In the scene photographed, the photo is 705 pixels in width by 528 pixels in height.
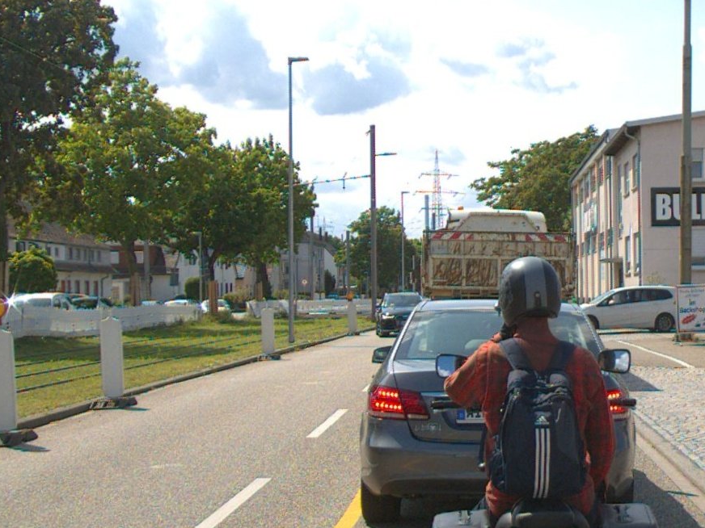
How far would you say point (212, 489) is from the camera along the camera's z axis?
34.5 ft

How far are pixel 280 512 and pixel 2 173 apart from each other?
3440 cm

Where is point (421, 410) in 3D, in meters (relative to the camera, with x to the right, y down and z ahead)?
(0.42, 0.85, 7.98)

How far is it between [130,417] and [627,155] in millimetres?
39364

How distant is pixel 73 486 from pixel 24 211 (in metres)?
38.1

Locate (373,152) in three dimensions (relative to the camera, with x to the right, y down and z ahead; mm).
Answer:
(1170, -5669, 70480)

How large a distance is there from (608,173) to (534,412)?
197 feet

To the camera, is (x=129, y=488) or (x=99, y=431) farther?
(x=99, y=431)

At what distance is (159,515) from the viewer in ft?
30.7

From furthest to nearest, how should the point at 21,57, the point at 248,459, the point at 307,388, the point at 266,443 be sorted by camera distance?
the point at 21,57, the point at 307,388, the point at 266,443, the point at 248,459

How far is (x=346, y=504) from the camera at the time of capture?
31.7 ft

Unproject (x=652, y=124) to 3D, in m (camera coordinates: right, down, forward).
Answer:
(11.37, -5.09, 48.77)

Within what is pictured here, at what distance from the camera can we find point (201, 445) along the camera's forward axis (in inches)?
540

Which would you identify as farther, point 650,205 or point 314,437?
point 650,205

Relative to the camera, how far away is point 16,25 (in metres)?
40.7

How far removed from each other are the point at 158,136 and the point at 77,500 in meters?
49.5

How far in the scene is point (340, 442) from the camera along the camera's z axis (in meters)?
13.6

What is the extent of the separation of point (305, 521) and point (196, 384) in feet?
46.8

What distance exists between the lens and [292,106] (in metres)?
42.3

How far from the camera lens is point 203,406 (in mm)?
18367

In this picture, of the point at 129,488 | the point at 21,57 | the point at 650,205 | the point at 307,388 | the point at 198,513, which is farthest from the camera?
the point at 650,205

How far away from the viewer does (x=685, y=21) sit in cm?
3606

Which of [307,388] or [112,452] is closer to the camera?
[112,452]
